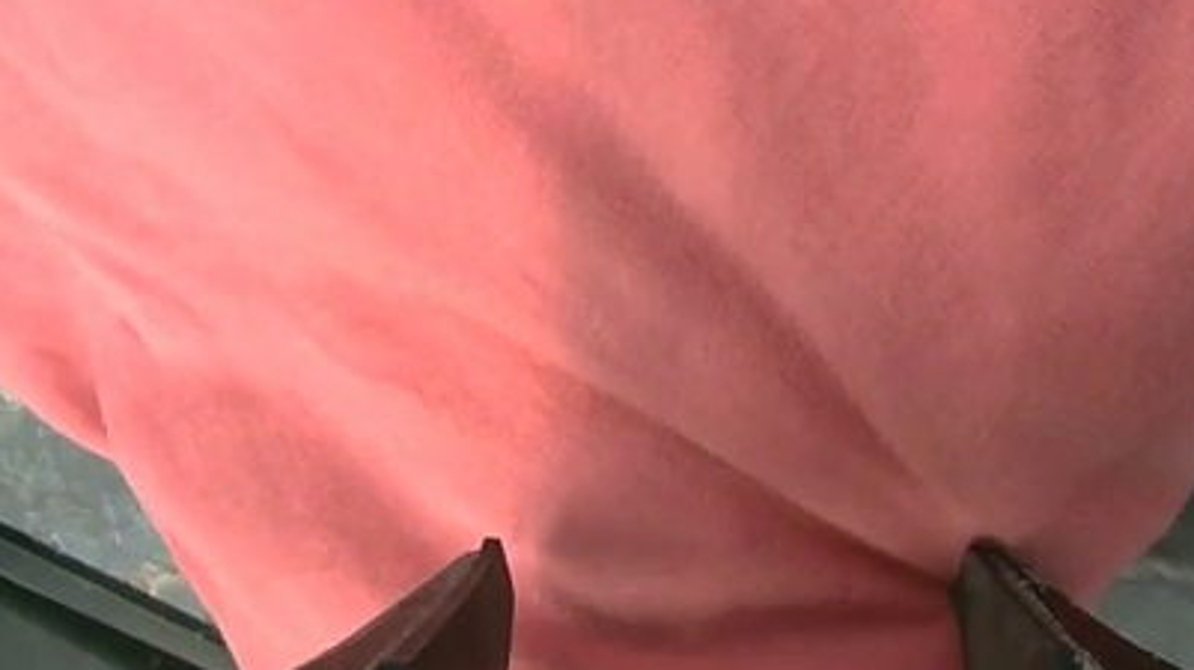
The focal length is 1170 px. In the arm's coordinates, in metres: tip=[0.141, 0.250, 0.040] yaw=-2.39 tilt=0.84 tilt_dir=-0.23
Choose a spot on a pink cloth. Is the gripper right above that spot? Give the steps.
Pink cloth: at (733, 159)
Going straight down, the gripper lands at: (736, 579)
Offset right in the picture ≈ 0.002 m
Offset up in the picture ≈ 0.052 m
Picture right, in the arm's axes = (cos(yaw), sin(yaw)) = (cos(-2.39), sin(-2.39)) = (-0.731, -0.683)
Picture up, in the arm's axes = (-sin(yaw), cos(yaw)) = (0.683, -0.731)
Move = offset right * picture right + offset up * picture up = 0.002 * (-0.731, -0.683) + 0.052 * (0.683, -0.731) = (0.034, -0.039) m
Target = tip + move = (0.141, 0.250) + (0.034, -0.039) = (0.175, 0.211) m
Length of the move = sqrt(0.034^2 + (-0.039)^2) = 0.052 m
Lined up (within 0.02 m)? 0.052 >= 0.02, so no
